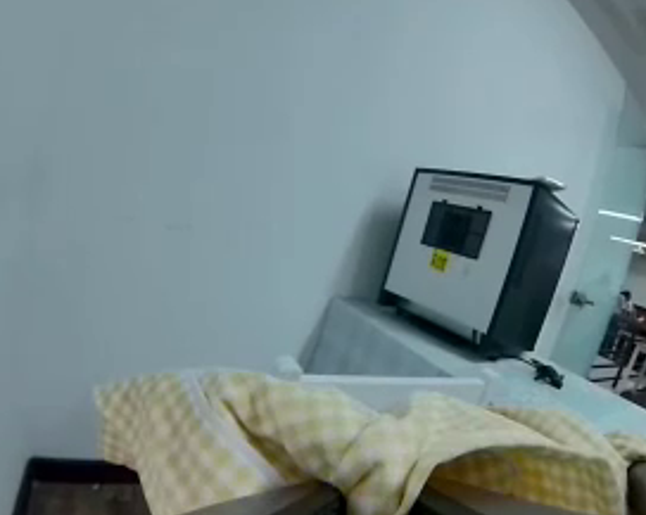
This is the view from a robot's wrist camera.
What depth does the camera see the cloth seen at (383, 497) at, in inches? 3.2 in
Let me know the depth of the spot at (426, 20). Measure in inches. 45.3 in
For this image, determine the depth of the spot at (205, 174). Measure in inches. 38.8 in
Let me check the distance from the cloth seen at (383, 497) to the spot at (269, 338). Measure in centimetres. 111.2 cm
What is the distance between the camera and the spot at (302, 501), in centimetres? 8.0 cm
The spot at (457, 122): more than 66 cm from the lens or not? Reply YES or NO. YES
